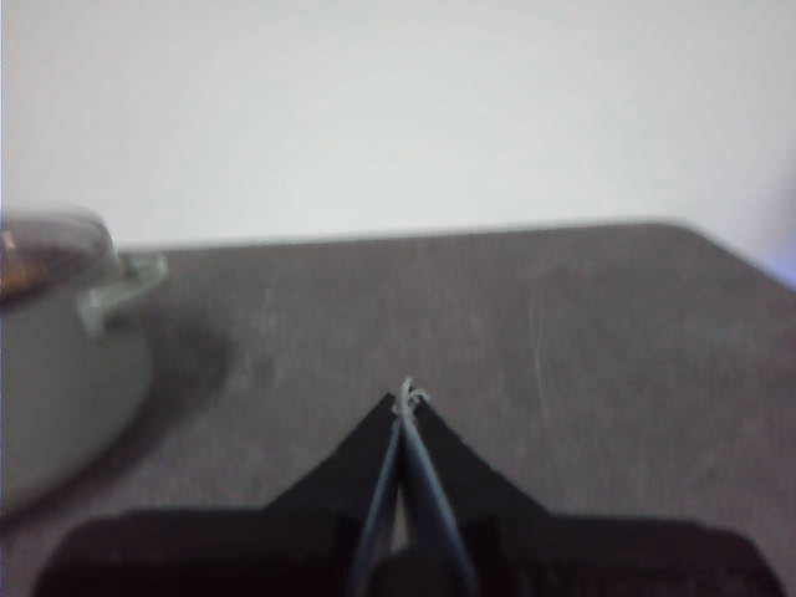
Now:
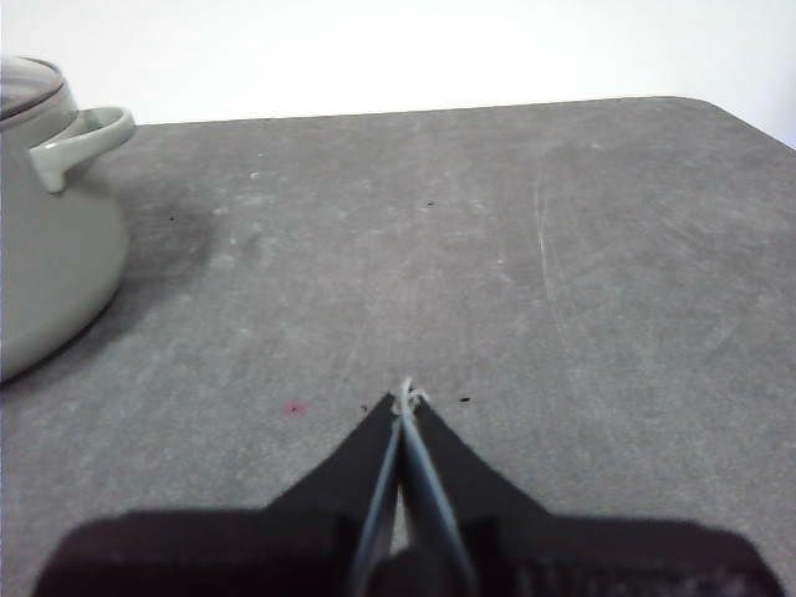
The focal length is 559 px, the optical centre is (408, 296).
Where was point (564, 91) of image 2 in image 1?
[554, 216]
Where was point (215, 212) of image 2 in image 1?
[232, 335]
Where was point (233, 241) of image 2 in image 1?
[247, 364]
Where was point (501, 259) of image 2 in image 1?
[500, 380]
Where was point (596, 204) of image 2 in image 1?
[587, 325]
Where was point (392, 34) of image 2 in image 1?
[397, 169]
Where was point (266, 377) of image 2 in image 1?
hidden
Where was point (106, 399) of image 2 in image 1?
hidden
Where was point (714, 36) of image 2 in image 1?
[690, 167]
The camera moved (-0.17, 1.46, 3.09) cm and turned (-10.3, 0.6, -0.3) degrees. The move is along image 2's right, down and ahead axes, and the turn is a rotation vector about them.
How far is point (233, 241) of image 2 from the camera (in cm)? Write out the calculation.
Match in image 1: (247, 364)
Lens distortion: small
Corrected for the turn = (247, 364) rotated by (10.3, -0.6, 0.3) degrees = (241, 262)
Disparity in y = 262 - 241 = 21 px
Pixels from centre = 262 - 296 = -34 px
Depth = (focal length * move down - pixels from centre * move ahead) / disparity = (559 * 1.46 - (-34) * 3.09) / 21 = (816.14 - (-105.06)) / 21 = 921.2 / 21 = 43.9 cm
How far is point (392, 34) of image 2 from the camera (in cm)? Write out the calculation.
Match in image 1: (397, 169)
Lens distortion: small
Corrected for the turn = (397, 169) rotated by (10.3, -0.6, 0.3) degrees = (391, 57)
Disparity in y = 57 - 34 = 23 px
Pixels from centre = 57 - 296 = -239 px
Depth = (focal length * move down - pixels from centre * move ahead) / disparity = (559 * 1.46 - (-239) * 3.09) / 23 = (816.14 - (-738.51)) / 23 = 1554.65 / 23 = 67.6 cm
